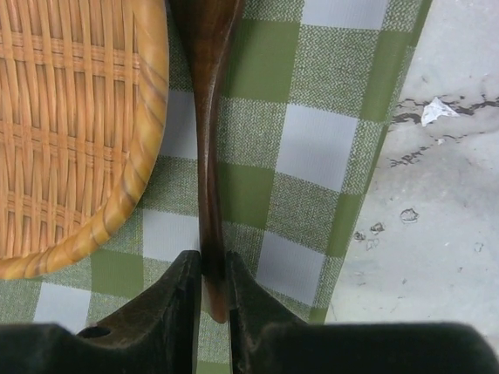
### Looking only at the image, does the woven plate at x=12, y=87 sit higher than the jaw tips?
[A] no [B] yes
B

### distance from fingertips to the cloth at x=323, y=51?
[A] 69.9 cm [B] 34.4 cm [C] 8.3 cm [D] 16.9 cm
C

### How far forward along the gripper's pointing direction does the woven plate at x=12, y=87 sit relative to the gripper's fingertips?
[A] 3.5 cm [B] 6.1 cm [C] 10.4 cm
A

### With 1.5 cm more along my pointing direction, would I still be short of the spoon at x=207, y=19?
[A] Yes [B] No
A

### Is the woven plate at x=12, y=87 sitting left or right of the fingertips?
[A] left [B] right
A

